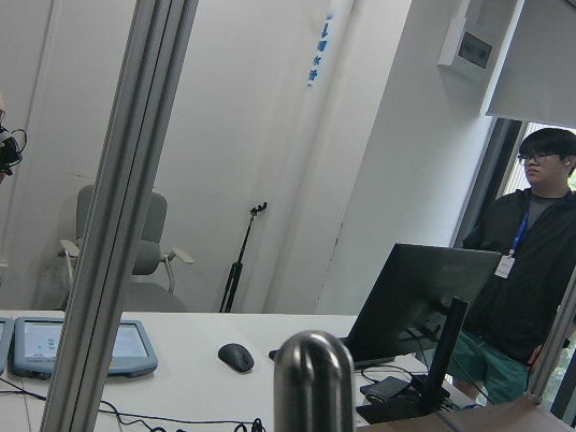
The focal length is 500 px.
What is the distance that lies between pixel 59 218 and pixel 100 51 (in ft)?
2.76

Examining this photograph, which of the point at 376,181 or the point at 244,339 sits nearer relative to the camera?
the point at 244,339

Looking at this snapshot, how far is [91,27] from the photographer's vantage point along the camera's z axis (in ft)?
7.49

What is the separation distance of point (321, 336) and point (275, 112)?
9.330 feet

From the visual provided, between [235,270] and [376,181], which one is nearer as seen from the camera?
[376,181]

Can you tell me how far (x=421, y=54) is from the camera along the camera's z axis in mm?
2504

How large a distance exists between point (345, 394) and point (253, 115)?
9.148ft

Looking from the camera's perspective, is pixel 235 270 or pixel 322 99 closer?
pixel 322 99

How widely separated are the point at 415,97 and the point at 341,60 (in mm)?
445

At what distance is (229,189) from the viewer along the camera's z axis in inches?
115.10

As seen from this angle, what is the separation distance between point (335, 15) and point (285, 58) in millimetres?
403

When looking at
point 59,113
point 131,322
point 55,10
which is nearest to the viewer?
point 131,322

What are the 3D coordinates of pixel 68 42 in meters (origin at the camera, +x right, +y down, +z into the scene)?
(-1.003, -0.793, 2.250)

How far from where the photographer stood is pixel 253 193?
9.905ft

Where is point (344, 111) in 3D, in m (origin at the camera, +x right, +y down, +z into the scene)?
(0.296, -0.551, 2.619)

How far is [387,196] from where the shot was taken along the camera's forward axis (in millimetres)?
2678

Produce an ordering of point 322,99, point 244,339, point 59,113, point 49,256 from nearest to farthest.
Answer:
point 244,339, point 59,113, point 49,256, point 322,99

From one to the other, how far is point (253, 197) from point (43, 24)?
55.92 inches

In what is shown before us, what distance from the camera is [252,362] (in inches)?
51.49

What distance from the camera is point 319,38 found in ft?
8.79

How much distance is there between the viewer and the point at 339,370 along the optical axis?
0.489ft

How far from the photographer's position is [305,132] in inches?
107.83

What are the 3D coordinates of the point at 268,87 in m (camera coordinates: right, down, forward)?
(-0.114, -0.736, 2.848)
